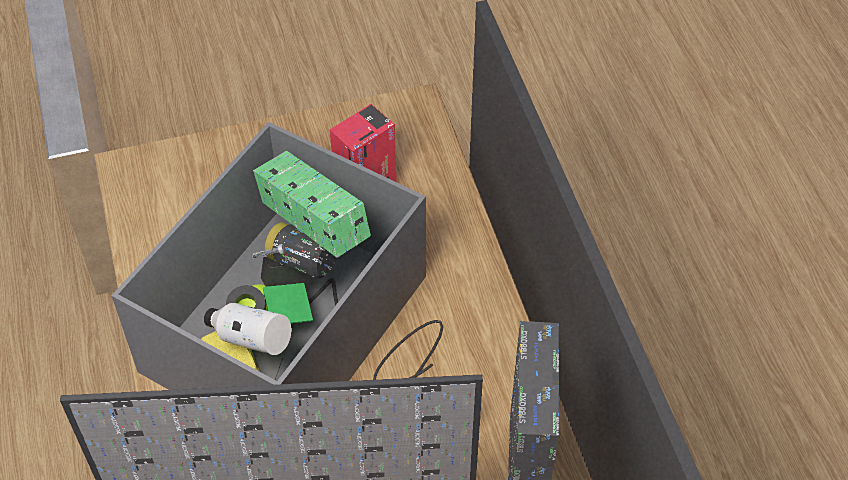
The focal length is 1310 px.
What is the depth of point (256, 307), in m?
2.07
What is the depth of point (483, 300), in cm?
219.8
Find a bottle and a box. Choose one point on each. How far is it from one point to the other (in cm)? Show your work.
Bottle: pixel (250, 327), depth ≈ 197.1 cm
Box: pixel (312, 203), depth ≈ 201.0 cm
Offset in the image plane ≈ 20.7 cm
Depth offset = 201.0 - 197.1 = 3.9 cm
Distance = √(offset in the image plane² + depth offset²) = √(20.7² + 3.9²) = 21.1 cm
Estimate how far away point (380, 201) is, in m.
2.12
